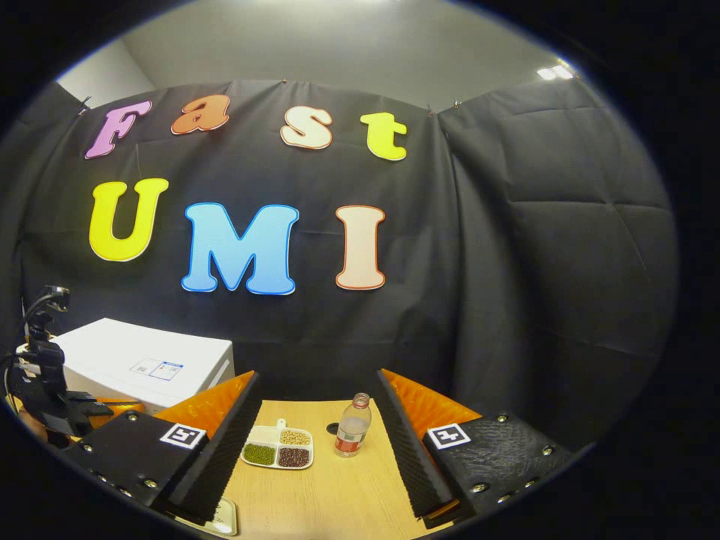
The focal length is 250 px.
the spot at pixel <380, 211> vs the spot at pixel <184, 301> depth delta	22 centimetres
